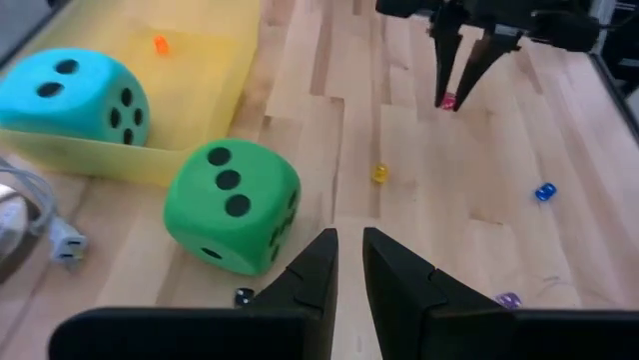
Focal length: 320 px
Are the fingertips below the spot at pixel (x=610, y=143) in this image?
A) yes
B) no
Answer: A) yes
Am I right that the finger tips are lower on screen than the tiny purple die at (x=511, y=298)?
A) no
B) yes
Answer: A) no
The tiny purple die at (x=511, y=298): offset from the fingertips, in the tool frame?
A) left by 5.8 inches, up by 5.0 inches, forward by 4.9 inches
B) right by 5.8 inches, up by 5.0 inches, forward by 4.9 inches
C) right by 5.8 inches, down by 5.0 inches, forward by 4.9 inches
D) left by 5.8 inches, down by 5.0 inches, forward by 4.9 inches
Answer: C) right by 5.8 inches, down by 5.0 inches, forward by 4.9 inches
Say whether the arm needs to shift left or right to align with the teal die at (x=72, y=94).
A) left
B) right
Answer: A) left
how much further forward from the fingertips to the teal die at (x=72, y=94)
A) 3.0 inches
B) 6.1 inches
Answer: B) 6.1 inches
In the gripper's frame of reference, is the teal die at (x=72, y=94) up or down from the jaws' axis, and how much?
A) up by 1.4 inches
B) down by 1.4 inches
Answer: A) up by 1.4 inches
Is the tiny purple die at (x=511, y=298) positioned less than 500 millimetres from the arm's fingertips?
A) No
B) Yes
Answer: B) Yes
